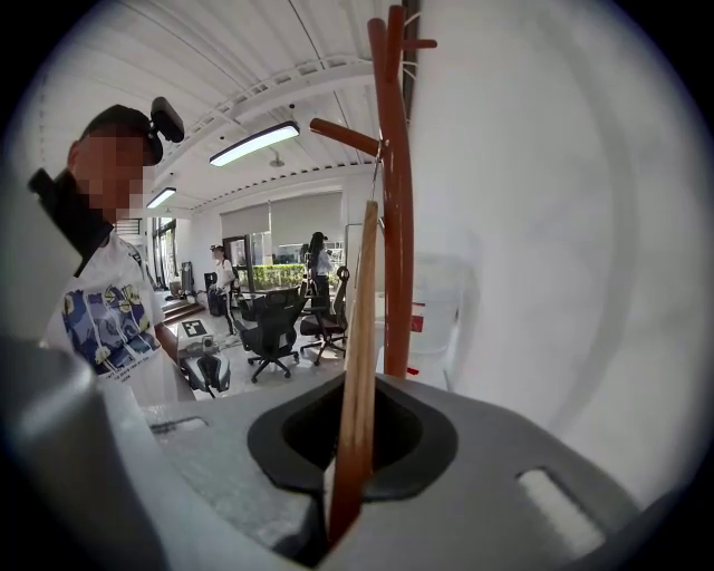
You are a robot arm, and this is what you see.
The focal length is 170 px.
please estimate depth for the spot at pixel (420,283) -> 1.7 feet
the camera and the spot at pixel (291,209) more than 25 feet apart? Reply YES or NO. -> NO
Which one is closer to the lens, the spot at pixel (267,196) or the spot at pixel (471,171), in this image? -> The spot at pixel (471,171)
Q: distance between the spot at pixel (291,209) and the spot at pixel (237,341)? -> 9.7 feet
